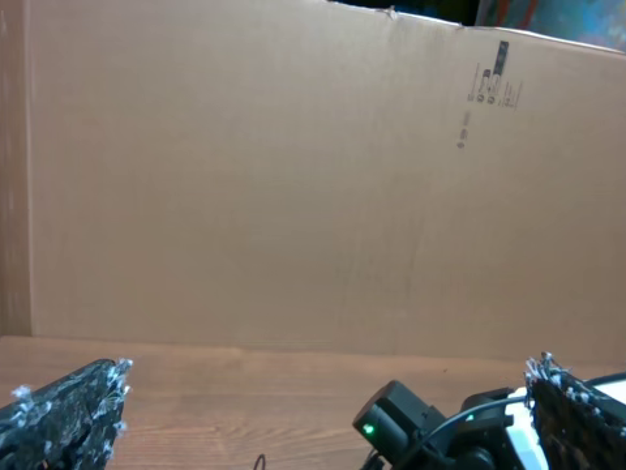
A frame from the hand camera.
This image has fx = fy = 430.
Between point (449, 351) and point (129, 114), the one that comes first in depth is point (129, 114).
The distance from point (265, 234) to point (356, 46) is 42.2 cm.
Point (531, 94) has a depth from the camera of 87.3 cm.
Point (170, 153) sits 85.2 cm from the camera.
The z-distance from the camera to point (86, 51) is 78.9 cm.
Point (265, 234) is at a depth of 91.6 cm.
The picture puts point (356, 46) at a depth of 82.2 cm.
